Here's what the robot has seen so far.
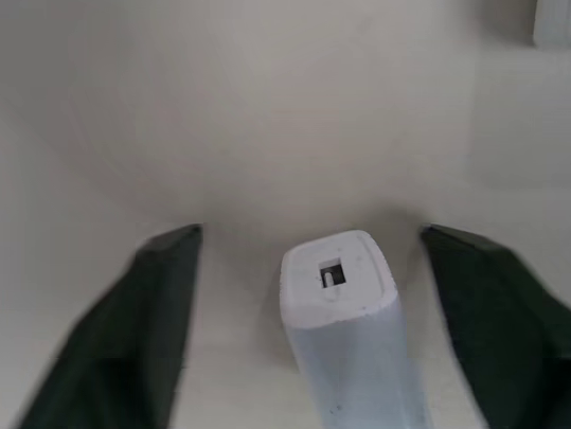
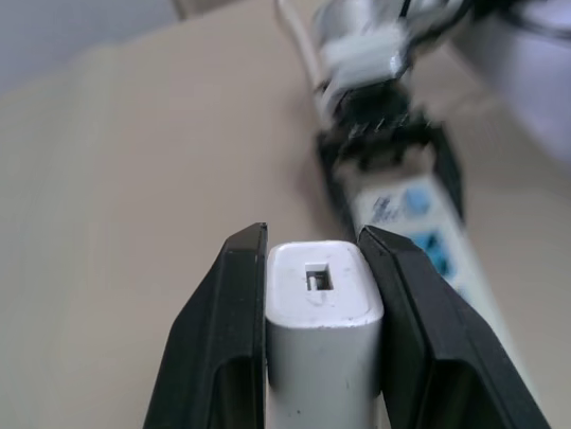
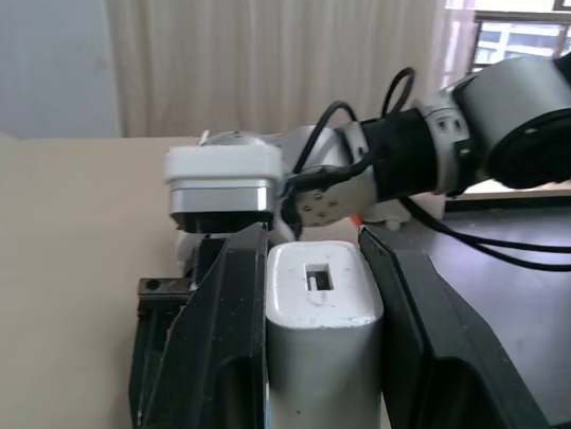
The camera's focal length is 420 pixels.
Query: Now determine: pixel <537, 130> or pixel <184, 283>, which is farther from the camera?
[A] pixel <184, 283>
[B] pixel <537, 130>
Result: [B] pixel <537, 130>
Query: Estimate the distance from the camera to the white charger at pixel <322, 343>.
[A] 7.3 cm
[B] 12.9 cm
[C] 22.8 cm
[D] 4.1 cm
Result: [A] 7.3 cm
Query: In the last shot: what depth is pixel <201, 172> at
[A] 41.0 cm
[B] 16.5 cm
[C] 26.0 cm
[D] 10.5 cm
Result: [B] 16.5 cm
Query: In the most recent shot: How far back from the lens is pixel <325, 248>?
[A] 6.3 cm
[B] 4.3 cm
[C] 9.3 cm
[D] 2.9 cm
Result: [C] 9.3 cm
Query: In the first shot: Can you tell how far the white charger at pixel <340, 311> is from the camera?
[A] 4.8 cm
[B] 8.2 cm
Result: [B] 8.2 cm
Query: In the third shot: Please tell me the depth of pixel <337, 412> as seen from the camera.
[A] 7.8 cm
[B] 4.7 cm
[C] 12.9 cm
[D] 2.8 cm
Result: [A] 7.8 cm
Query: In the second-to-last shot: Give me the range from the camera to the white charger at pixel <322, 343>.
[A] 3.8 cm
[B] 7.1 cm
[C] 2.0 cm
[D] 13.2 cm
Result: [B] 7.1 cm
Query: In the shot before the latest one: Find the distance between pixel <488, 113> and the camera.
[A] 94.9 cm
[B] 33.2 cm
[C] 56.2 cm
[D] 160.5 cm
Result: [B] 33.2 cm
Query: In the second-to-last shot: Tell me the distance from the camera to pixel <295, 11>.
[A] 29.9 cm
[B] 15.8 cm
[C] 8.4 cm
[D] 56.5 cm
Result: [D] 56.5 cm
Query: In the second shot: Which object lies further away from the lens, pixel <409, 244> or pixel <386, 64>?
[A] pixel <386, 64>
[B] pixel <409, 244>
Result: [A] pixel <386, 64>
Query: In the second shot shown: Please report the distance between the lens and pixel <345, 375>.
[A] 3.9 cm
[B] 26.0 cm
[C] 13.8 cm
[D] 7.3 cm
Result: [D] 7.3 cm
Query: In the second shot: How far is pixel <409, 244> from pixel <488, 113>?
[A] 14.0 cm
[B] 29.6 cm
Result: [B] 29.6 cm
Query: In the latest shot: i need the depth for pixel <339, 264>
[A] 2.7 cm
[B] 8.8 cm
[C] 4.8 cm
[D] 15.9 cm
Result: [B] 8.8 cm
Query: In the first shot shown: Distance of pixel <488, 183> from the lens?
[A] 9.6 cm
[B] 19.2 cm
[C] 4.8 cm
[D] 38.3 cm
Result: [A] 9.6 cm
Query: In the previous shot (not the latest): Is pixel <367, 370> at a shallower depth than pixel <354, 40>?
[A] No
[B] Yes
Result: [B] Yes
